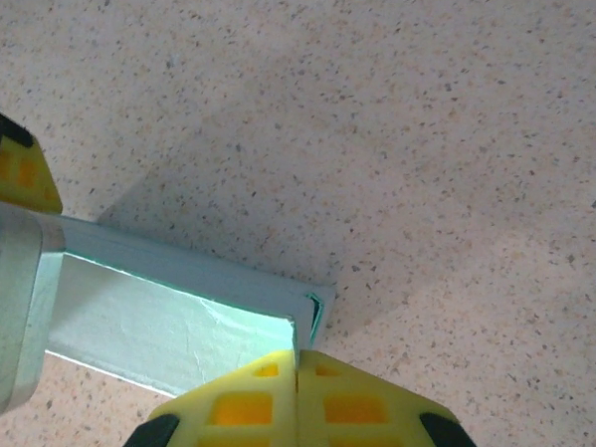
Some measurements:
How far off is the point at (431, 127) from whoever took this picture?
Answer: The point at (431, 127) sits about 218 mm away.
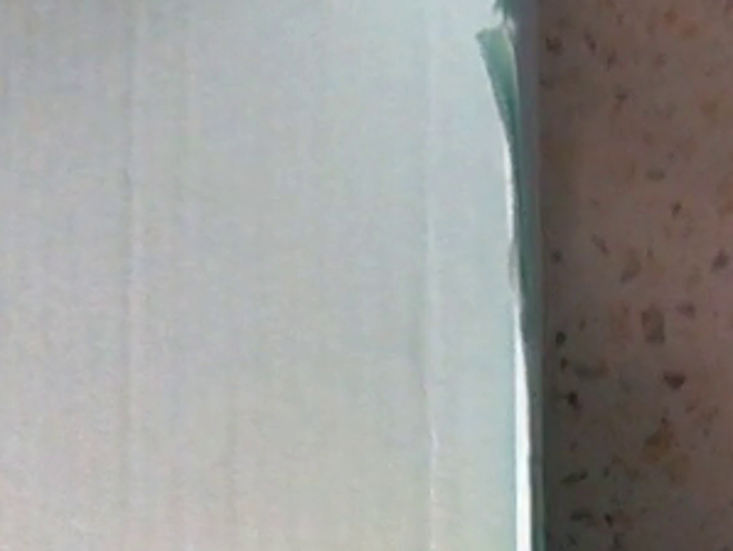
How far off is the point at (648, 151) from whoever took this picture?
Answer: The point at (648, 151) sits about 130 mm away.
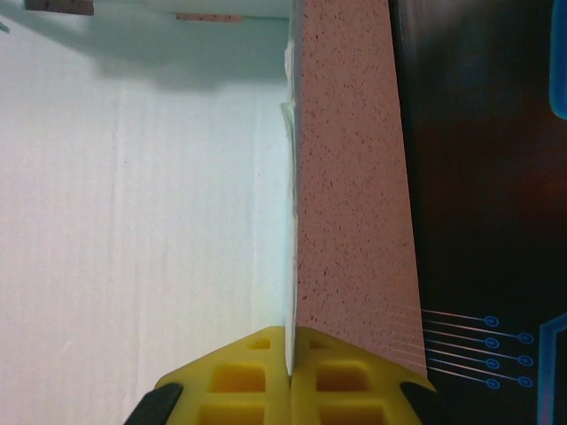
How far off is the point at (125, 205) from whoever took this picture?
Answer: The point at (125, 205) sits about 146 mm away.
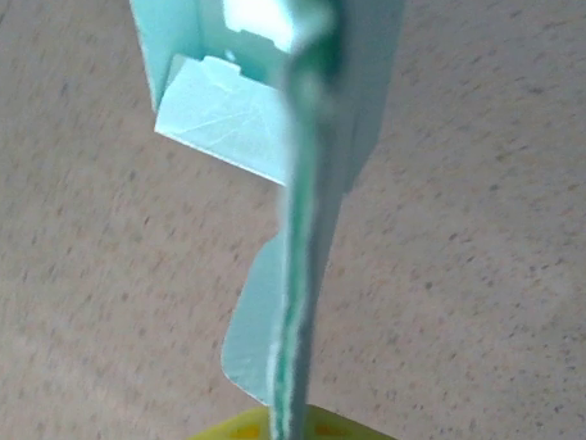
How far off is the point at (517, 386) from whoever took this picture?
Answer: The point at (517, 386) sits about 283 mm away.
